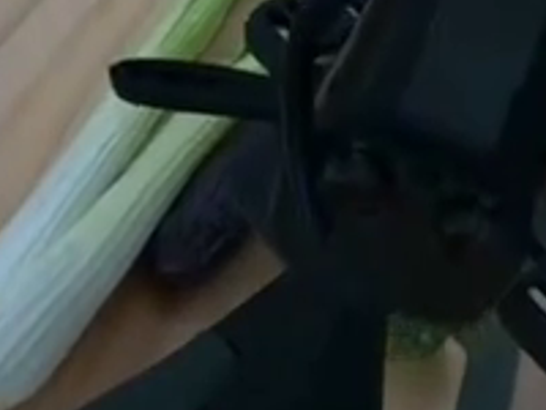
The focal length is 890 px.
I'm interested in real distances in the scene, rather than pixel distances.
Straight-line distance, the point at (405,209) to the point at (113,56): 329mm.
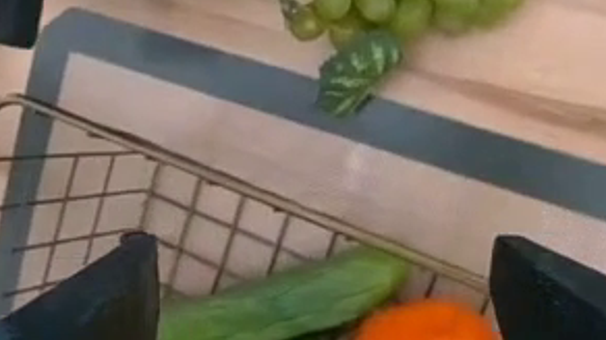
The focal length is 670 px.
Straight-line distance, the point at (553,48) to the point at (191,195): 211mm.
